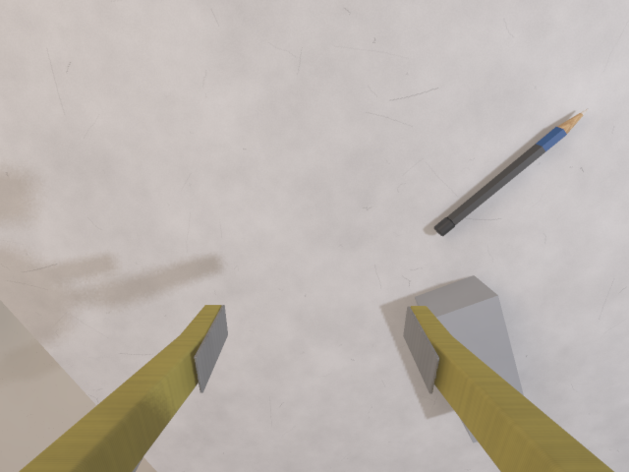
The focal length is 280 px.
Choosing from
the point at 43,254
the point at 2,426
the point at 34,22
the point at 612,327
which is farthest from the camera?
the point at 2,426

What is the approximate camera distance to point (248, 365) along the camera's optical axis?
26.4cm

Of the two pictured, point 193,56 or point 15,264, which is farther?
point 15,264

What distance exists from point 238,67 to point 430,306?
225 millimetres

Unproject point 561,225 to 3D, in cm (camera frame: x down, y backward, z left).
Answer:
(-0.8, -22.0, -19.7)

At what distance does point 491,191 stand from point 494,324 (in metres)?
0.101

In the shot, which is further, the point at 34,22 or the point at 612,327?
the point at 612,327

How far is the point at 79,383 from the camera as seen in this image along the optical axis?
271mm

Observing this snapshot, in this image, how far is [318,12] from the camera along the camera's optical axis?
175 millimetres

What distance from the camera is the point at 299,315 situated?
246 mm

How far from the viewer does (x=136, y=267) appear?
231 millimetres

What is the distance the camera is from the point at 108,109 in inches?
7.60

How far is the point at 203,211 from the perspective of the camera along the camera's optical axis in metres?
0.216

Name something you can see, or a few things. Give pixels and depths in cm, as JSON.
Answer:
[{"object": "pencil", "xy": [507, 174], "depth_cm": 19.8}, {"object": "block", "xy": [475, 324], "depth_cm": 21.1}]

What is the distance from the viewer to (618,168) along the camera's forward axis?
0.206 metres

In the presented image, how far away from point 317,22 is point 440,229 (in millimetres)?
166

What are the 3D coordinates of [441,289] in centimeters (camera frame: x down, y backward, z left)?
(4.5, -23.4, -10.8)

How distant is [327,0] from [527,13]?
0.416 feet
